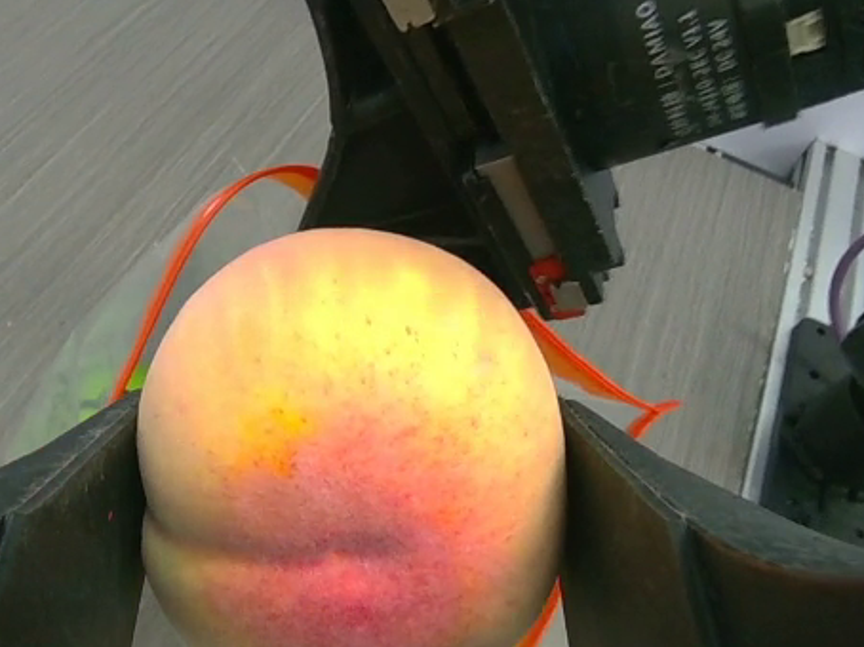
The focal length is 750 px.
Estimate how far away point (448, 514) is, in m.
0.106
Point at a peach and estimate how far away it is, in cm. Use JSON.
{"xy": [353, 423], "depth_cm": 10.6}
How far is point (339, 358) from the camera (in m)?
0.108
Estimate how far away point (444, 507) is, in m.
0.106
